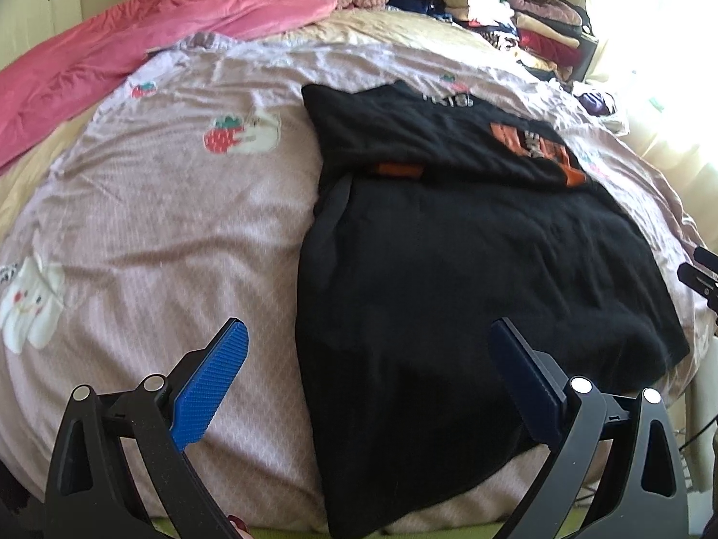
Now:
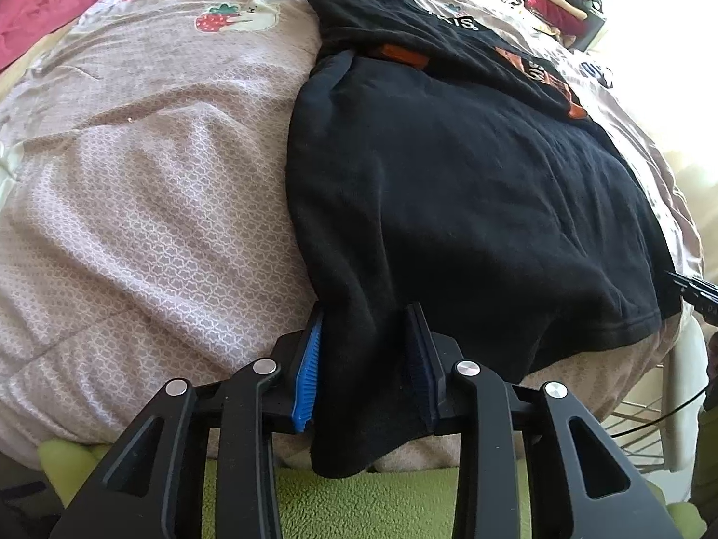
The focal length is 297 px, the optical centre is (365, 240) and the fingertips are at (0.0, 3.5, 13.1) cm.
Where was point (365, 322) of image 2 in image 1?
[362, 441]
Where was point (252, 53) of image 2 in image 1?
[259, 187]
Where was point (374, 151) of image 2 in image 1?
[373, 294]
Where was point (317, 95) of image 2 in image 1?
[319, 244]
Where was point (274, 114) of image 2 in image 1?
[285, 261]
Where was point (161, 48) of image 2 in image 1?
[176, 172]
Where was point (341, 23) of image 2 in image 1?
[337, 142]
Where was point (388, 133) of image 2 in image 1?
[383, 275]
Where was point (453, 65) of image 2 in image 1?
[447, 170]
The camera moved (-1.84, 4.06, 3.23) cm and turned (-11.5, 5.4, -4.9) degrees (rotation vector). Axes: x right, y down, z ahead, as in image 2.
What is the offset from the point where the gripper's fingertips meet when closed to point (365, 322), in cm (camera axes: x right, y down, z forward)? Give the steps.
In image 1: (362, 441)
Lens distortion: too large to triangulate
Estimated depth: about 10.2 cm
Right of the camera = (x - centre x) * depth / focal length = (365 - 365) * 10.2 / 297 = 0.0 cm
Down from the camera = (y - centre y) * depth / focal length = (322 - 240) * 10.2 / 297 = 2.8 cm
Offset = (right, down, depth) - fingertips = (0.0, 2.8, 10.2) - (0.0, 3.5, 13.1) = (0.0, -0.7, -2.9) cm
Between the fingers? maybe
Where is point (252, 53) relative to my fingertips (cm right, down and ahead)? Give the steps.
In image 1: (259, 187)
Lens distortion: too large to triangulate
Estimated depth: about 17.8 cm
Right of the camera: about -8.5 cm
Down from the camera: about -13.9 cm
Offset = (right, down, depth) - fingertips = (-8.5, -13.9, 17.8) - (0.0, 3.5, 13.1) = (-8.5, -17.4, 4.7) cm
Between the fingers? no
